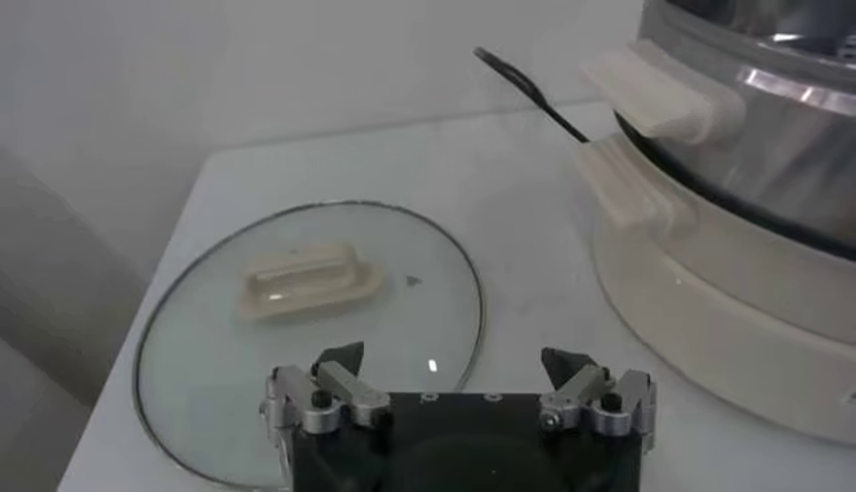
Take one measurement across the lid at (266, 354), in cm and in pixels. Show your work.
Actual size ≈ 27.9 cm
Opposite edges: (142, 423), (461, 248)
Size in the image = √((461 - 142)² + (423 - 248)²) = 364 px
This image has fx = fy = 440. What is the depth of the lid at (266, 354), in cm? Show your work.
Depth = focal length × actual size / size in the image = 440 × 27.9 / 364 = 33.7 cm
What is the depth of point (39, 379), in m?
0.586
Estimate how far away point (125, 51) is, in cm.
47.7
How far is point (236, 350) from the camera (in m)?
0.339
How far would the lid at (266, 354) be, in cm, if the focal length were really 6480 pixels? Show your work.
Depth = focal length × actual size / size in the image = 6480 × 27.9 / 364 = 496.7 cm
